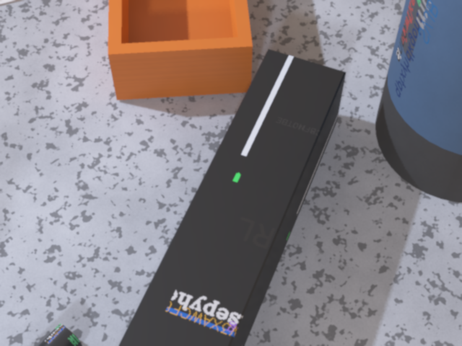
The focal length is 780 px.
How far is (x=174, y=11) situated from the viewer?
46.7cm

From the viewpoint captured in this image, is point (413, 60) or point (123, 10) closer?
point (413, 60)

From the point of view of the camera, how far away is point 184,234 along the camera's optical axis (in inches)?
13.38

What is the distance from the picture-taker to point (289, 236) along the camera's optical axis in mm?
388

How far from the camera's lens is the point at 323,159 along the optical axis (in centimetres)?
41.4

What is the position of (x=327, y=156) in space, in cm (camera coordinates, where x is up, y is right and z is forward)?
(0.9, 5.1, 41.5)

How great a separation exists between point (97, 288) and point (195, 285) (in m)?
0.068

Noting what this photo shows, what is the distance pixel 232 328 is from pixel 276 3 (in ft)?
0.764

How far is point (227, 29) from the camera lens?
45.9cm

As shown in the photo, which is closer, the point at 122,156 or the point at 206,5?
the point at 122,156

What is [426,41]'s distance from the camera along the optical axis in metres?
0.333

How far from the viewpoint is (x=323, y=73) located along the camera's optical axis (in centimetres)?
39.0

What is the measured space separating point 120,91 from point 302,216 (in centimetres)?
12.1

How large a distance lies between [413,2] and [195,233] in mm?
137

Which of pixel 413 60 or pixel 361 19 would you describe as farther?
pixel 361 19

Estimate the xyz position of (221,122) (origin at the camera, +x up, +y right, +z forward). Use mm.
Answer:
(27, -5, 427)

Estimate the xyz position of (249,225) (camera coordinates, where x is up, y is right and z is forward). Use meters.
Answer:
(-0.023, 0.008, 0.342)

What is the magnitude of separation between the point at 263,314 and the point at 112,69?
151 millimetres

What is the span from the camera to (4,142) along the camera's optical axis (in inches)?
16.53

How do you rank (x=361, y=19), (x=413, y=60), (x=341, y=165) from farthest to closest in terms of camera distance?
(x=361, y=19), (x=341, y=165), (x=413, y=60)

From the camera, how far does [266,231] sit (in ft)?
1.118

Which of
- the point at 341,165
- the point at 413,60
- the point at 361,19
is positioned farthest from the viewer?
the point at 361,19

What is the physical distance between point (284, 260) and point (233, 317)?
6.9 centimetres
